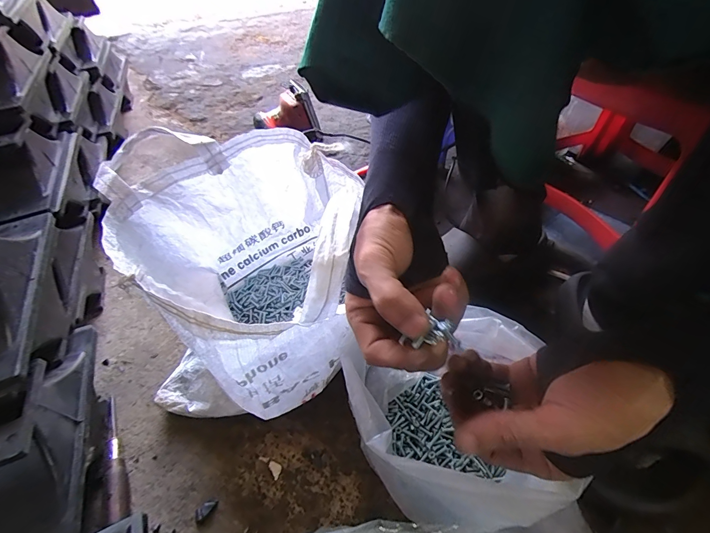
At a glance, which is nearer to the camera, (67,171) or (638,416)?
(638,416)

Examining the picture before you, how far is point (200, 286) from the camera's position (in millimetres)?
440

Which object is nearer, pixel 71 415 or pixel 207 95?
pixel 71 415

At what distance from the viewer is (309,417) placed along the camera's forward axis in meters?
0.42

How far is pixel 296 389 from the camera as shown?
36.0 centimetres

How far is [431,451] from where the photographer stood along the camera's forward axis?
1.211 feet

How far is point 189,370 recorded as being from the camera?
431 mm

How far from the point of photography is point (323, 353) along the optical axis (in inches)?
13.99

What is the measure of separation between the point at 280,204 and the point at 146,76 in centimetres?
122.3

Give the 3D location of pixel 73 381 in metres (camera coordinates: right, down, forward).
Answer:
(-0.292, 0.119, 0.366)

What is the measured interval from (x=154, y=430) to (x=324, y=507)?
0.22 meters

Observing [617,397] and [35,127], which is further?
[35,127]

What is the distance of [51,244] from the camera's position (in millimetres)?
414

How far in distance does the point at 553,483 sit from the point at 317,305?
182 mm

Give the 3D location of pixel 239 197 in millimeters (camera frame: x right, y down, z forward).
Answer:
(-147, -88, 448)

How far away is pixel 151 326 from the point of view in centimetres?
51.4

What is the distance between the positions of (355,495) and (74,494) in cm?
25.2

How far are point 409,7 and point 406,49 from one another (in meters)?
0.02

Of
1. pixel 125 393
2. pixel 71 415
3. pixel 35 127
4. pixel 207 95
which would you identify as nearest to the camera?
pixel 71 415

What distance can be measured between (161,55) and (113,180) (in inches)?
58.82

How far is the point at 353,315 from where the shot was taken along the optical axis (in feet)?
0.82

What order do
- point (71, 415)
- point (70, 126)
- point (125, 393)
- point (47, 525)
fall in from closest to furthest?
point (47, 525)
point (71, 415)
point (125, 393)
point (70, 126)

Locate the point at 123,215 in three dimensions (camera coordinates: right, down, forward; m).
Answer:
(-0.240, -0.052, 0.367)
